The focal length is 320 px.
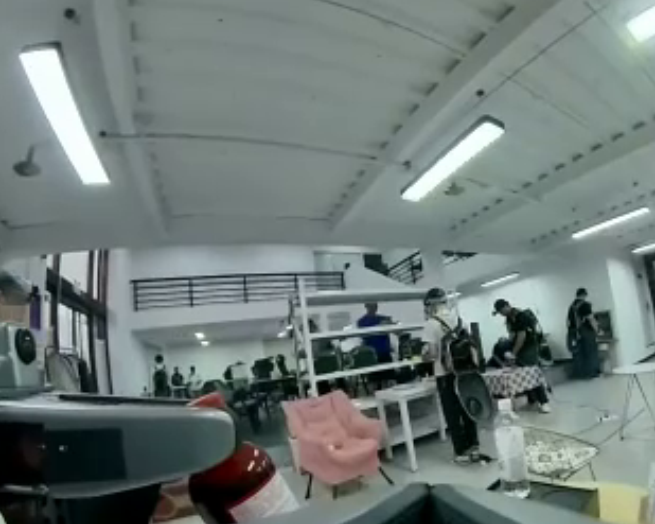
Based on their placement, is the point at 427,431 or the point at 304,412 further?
the point at 427,431

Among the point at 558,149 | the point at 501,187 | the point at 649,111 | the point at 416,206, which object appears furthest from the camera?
the point at 416,206

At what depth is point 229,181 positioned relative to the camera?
3.335 m

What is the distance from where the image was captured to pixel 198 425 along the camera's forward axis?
0.388 feet

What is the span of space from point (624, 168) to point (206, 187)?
466.7 centimetres

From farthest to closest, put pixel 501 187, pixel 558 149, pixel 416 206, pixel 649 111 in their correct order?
pixel 416 206
pixel 501 187
pixel 558 149
pixel 649 111

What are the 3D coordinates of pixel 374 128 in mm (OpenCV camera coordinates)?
(343, -1114, 2647)

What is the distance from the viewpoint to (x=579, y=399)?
10.411 feet

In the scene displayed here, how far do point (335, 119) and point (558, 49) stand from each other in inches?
66.25

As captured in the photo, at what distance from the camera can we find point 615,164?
272.5cm

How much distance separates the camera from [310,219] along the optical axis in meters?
4.341

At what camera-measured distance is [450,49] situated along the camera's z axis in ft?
6.028

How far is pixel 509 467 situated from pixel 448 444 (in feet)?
9.999

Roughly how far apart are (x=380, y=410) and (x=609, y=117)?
3714 millimetres

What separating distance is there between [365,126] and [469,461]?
10.259ft

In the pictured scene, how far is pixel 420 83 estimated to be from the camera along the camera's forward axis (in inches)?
84.58

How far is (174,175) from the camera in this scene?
309.8 centimetres

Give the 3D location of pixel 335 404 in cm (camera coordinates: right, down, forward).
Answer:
(3.4, 135.2, 292.7)

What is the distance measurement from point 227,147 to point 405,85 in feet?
4.977

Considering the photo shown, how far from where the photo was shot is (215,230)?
4.023m

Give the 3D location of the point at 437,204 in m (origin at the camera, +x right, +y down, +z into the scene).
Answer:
(1.383, -0.779, 4.019)

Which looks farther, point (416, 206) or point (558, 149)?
point (416, 206)

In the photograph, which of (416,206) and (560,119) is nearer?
(560,119)
